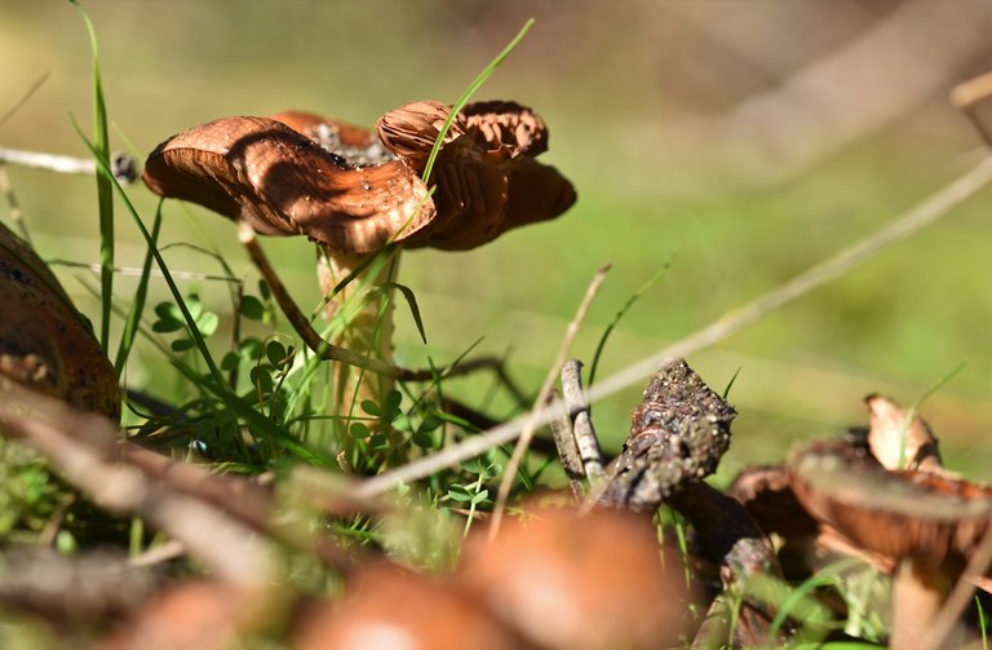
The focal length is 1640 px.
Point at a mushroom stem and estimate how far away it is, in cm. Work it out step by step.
Pixel: (359, 328)
Edges: (353, 253), (372, 428)
Size in the image = √((372 - 353)² + (428 - 253)²) = 176 px
Physical size ≈ 3.6 cm
Distance from the camera = focal length × physical size / size in the image = 1640 × 3.6 / 176 = 33.5 cm
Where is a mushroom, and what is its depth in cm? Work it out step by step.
Pixel: (370, 184)
Edges: (145, 180), (571, 188)
Size in the image = √((571 - 145)² + (188 - 180)²) = 426 px
Physical size ≈ 7.7 cm
Distance from the camera = focal length × physical size / size in the image = 1640 × 7.7 / 426 = 29.6 cm
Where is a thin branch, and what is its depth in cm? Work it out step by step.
Pixel: (544, 401)
Edges: (490, 538), (603, 266)
Size in the image = √((603 - 490)² + (538 - 266)²) = 295 px
Physical size ≈ 4.4 cm
Distance from the camera = focal length × physical size / size in the image = 1640 × 4.4 / 295 = 24.5 cm
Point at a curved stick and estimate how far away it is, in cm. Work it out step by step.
Pixel: (354, 356)
Edges: (238, 237), (525, 399)
Size in the image = √((525 - 238)² + (399 - 237)²) = 330 px
Physical size ≈ 5.7 cm
Distance from the camera = focal length × physical size / size in the image = 1640 × 5.7 / 330 = 28.3 cm
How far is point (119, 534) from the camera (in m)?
0.253
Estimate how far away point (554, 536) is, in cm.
22.5
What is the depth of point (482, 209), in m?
0.310
